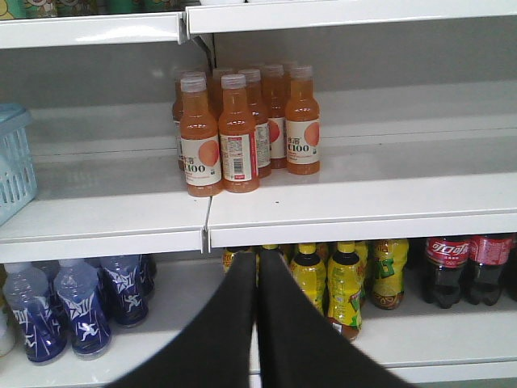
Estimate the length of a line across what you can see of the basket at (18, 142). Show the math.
Actual size ≈ 17.6 cm
Edge pixels: (18, 105), (18, 210)
Apparent size = 210 − 105 = 105 px
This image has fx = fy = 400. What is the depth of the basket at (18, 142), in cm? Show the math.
Distance = focal length × actual size / apparent size = 400 × 17.6 / 105 = 67.0 cm
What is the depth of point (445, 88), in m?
0.866
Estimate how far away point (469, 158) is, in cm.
78.8
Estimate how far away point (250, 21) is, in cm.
47.4
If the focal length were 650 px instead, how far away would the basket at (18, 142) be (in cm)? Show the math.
Distance = focal length × actual size / apparent size = 650 × 17.6 / 105 = 109.0 cm
